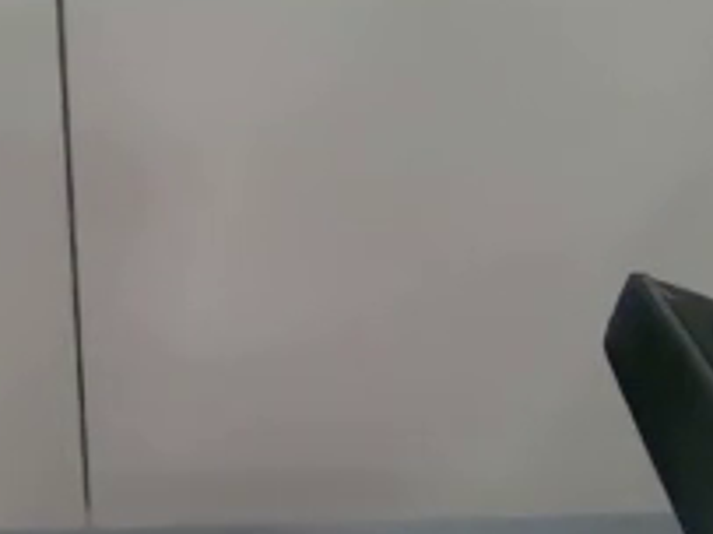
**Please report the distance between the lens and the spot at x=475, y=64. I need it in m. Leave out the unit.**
0.562

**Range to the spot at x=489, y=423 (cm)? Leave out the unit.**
72.9

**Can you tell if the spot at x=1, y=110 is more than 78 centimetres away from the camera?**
No

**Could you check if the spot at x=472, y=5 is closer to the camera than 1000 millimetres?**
Yes

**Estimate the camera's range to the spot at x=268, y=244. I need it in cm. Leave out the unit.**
60.2

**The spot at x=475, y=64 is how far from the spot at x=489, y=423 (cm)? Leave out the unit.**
25.4

